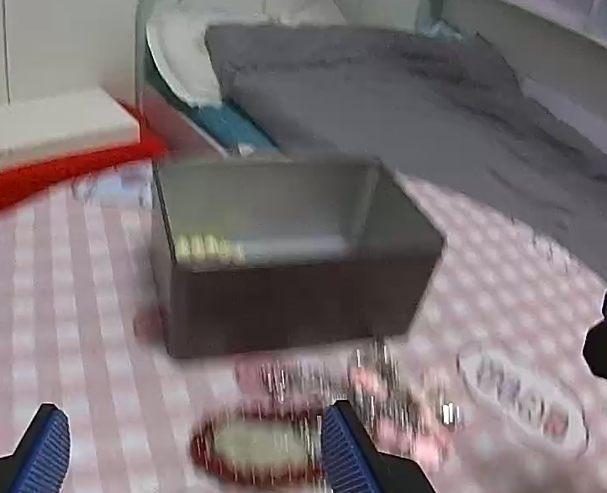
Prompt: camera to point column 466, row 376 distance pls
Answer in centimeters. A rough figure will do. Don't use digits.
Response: twenty-eight centimetres

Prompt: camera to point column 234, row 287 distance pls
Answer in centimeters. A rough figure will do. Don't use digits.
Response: twenty-three centimetres

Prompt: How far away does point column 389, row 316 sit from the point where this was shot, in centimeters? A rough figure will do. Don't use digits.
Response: twenty-eight centimetres

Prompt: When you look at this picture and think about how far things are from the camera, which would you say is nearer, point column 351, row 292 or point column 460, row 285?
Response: point column 351, row 292

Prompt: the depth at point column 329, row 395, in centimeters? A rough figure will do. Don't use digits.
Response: twenty-six centimetres

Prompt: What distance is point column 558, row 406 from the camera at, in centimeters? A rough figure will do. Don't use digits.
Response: twenty-eight centimetres

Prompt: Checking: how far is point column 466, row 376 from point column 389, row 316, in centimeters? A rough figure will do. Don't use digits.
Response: six centimetres

